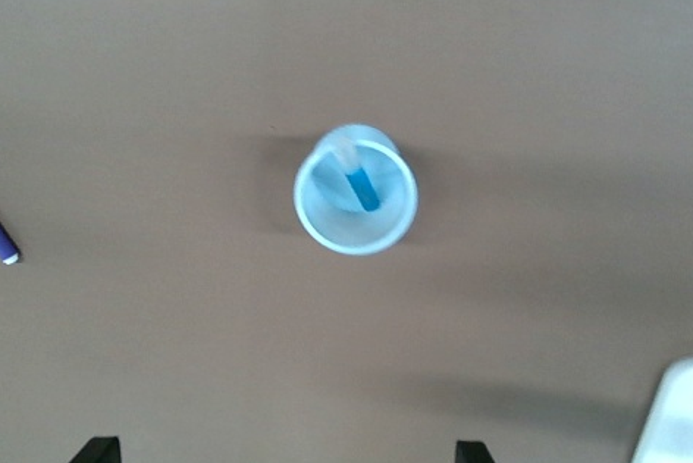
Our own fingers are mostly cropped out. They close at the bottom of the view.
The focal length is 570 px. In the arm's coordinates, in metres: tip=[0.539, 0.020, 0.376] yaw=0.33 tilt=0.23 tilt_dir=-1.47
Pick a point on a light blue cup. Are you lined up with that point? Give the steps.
Light blue cup: at (332, 215)
Going straight down, the gripper lands at: (335, 176)
Error right in the picture: about -0.002 m
Error up in the picture: about -0.030 m
Picture right, in the arm's axes = (cos(yaw), sin(yaw)) = (cos(0.33), sin(0.33)) = (0.946, 0.324)
Picture up, in the arm's axes = (-sin(yaw), cos(yaw)) = (-0.324, 0.946)
Move = error right * picture right + error up * picture up = -0.002 * (0.946, 0.324) + (-0.030) * (-0.324, 0.946) = (0.008, -0.029) m
New position = tip + move = (0.539, 0.020) + (0.008, -0.029) = (0.547, -0.009) m
Length of the move = sqrt(0.008^2 + (-0.029)^2) = 0.030 m
Lined up (within 0.02 m)? 0.030 >= 0.02, so no
